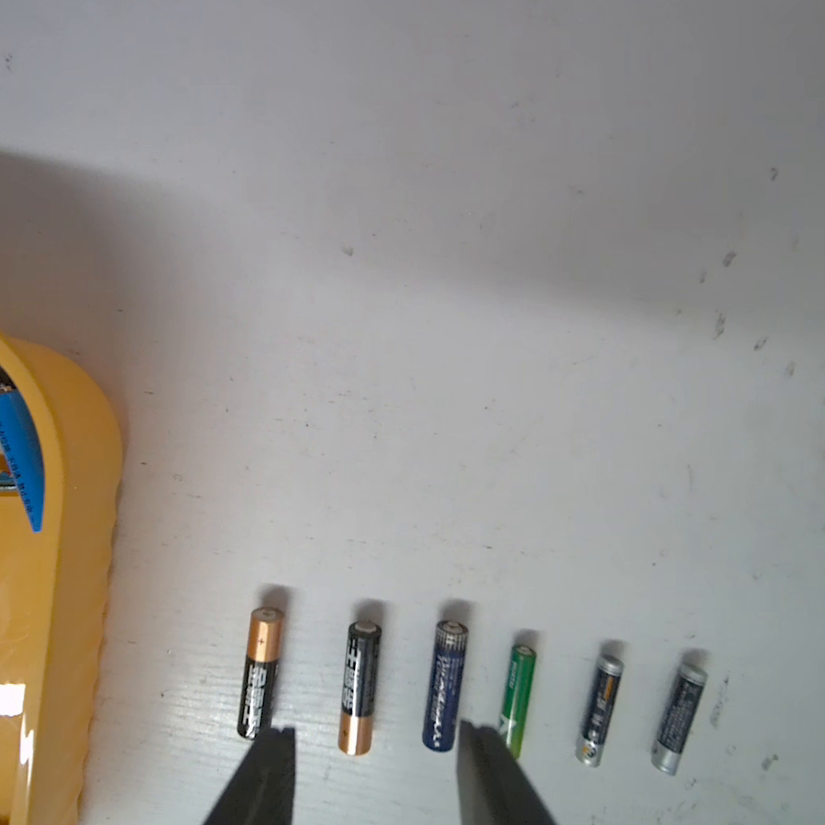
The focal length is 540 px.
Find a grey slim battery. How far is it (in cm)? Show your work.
Pixel: (686, 694)
Edges: (660, 769), (695, 667)
Size in the image = sqrt((695 - 660)^2 + (769 - 667)^2) = 108 px
True size: about 4.3 cm
Depth = focal length * true size / size in the image = 540 * 4.3 / 108 = 21.5 cm
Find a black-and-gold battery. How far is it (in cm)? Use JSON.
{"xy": [361, 663], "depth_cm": 21.5}
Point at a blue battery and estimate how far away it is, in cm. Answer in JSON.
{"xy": [441, 720], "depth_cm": 21.7}
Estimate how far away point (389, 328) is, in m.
0.22
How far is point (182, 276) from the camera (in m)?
0.21
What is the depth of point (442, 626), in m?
0.22
